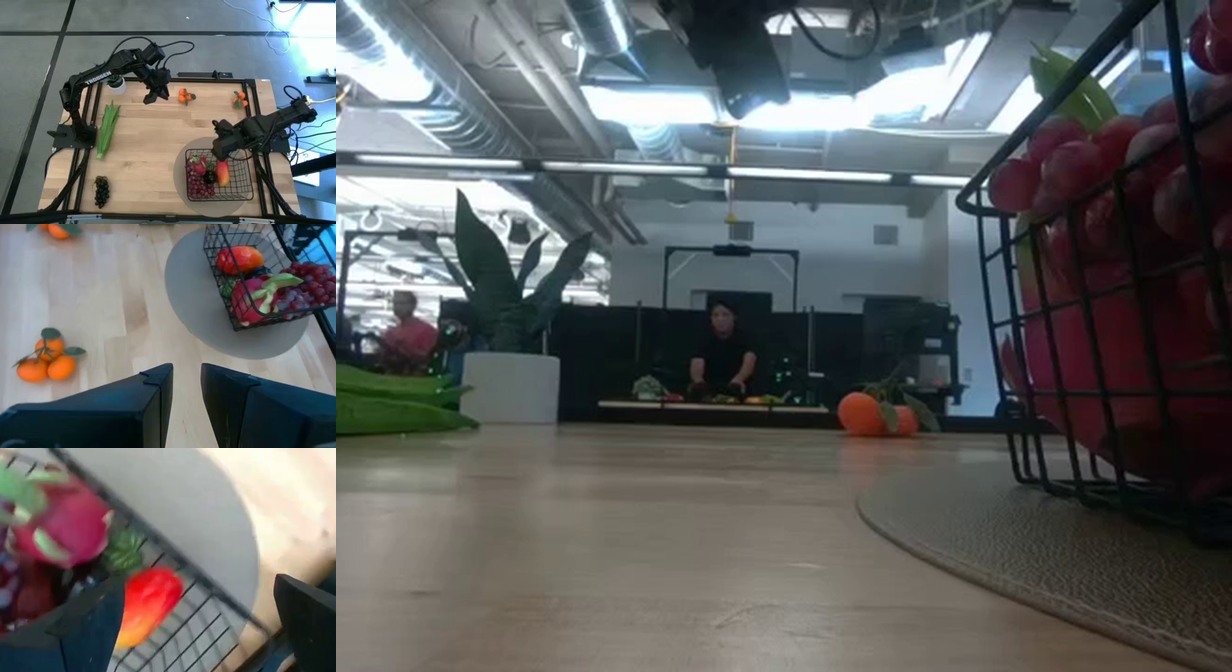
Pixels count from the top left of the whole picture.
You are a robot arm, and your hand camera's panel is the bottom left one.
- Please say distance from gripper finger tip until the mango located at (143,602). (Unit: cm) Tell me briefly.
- Measured at the fingertips, my distance to the mango located at (143,602) is 17 centimetres.
